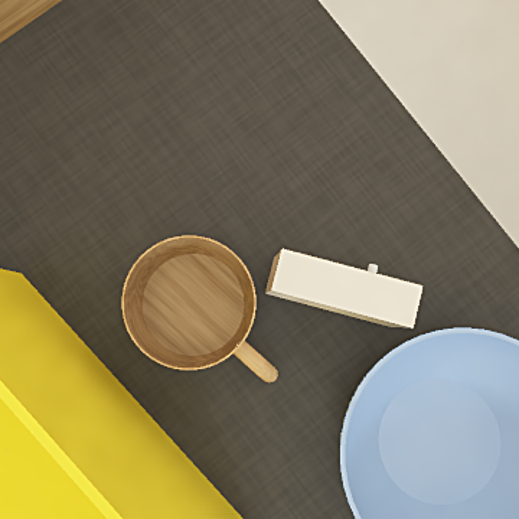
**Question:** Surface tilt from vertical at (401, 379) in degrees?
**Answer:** 48

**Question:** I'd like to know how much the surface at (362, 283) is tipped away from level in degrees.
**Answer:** 0

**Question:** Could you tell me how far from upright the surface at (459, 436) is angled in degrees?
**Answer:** 90

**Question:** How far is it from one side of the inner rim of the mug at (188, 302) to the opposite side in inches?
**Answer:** 2.9

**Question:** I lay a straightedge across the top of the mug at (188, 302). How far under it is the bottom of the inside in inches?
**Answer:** 2.4

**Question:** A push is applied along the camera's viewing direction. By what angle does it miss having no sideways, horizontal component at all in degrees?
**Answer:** 7

